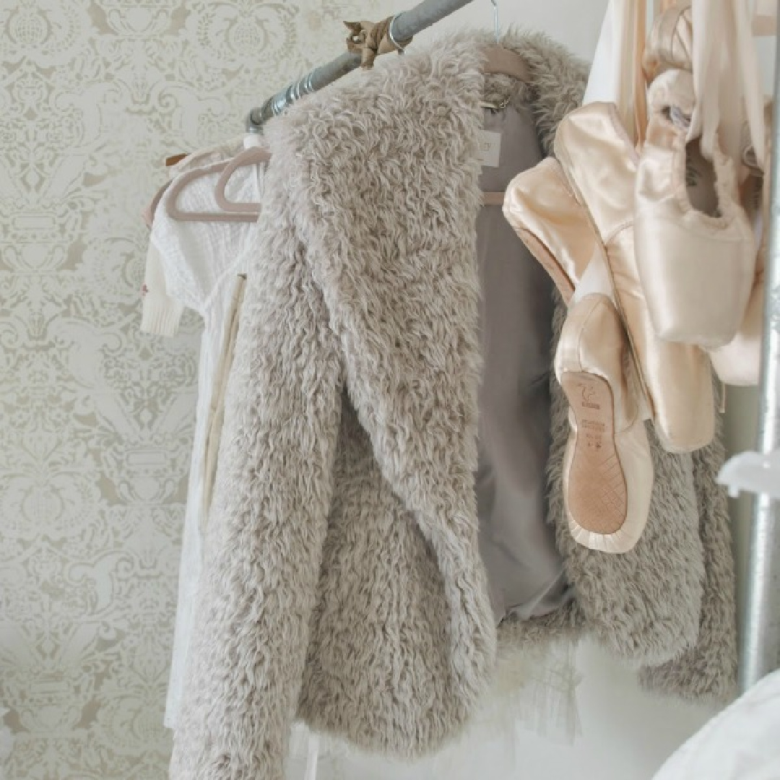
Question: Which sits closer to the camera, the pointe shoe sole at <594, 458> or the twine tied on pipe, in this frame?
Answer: pointe shoe sole

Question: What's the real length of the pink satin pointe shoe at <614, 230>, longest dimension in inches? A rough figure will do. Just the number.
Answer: 9

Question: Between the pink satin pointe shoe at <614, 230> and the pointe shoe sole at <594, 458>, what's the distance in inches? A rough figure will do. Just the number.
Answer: 6

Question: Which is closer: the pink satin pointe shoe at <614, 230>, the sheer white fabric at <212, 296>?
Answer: pink satin pointe shoe

